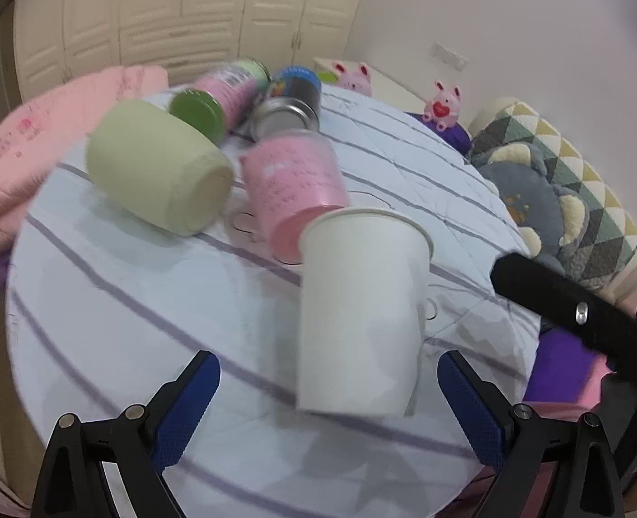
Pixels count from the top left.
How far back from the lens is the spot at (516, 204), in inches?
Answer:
roughly 23.7 inches
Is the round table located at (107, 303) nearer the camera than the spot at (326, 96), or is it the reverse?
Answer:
the round table located at (107, 303)
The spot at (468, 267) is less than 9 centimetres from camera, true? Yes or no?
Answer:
no
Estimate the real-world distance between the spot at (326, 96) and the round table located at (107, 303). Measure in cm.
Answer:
roughly 37.8 centimetres
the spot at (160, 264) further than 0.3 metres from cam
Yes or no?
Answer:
no
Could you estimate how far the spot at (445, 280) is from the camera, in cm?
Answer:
roughly 19.8 centimetres
